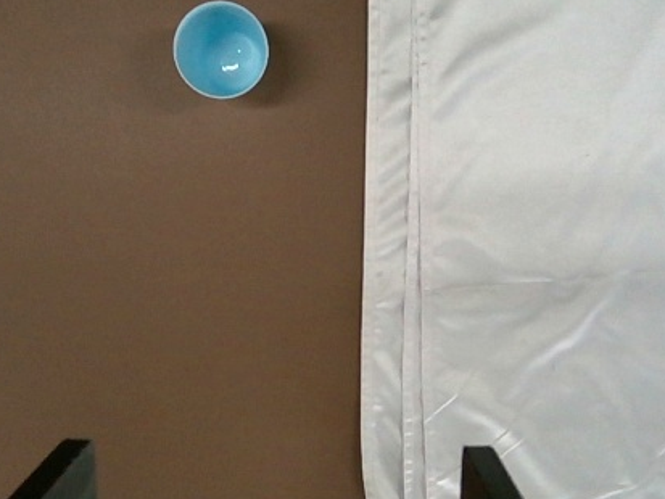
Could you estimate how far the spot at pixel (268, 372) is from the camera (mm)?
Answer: 628 millimetres.
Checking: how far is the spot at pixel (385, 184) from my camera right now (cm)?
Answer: 59.8 centimetres.
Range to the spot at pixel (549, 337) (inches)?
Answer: 24.8 inches.
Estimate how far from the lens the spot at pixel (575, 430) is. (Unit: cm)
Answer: 64.9 centimetres.
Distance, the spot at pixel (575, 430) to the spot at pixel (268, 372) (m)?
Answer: 0.322 metres.
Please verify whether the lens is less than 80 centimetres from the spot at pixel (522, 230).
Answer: Yes.
